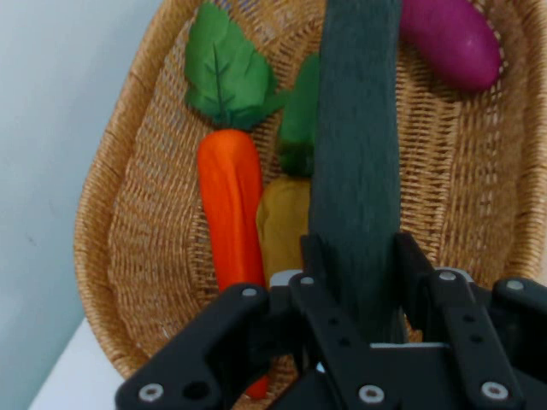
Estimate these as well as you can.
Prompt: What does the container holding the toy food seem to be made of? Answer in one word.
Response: Wicker

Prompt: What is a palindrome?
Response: A palindrome is a word or phrase that reads the same forwards and backwards.

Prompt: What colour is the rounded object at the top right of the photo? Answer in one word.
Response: Purple

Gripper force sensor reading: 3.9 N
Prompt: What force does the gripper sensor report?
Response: 3.9 N

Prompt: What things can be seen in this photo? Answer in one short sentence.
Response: A basket holds a toy carrot, a brownish-yellow item, a purple item and some green items, with a black gripper in front.

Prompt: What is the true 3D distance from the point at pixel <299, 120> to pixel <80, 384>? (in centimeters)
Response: 22.2

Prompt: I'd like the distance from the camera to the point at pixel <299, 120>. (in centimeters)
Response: 31.2

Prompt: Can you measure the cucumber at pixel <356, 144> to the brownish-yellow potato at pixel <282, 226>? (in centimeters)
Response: 10.9

